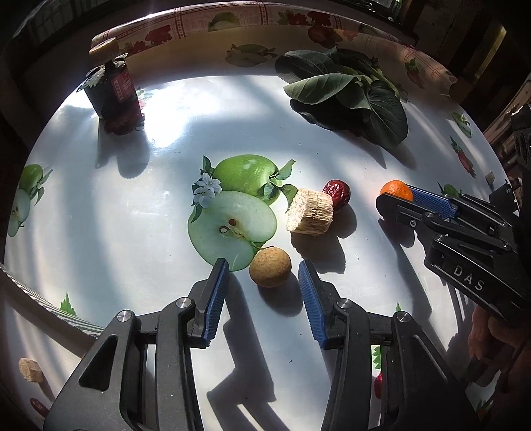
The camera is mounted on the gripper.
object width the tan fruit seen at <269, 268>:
2.4 cm
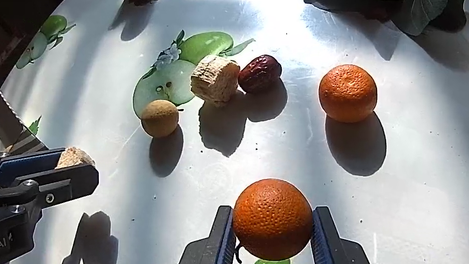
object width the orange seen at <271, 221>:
2.9 cm
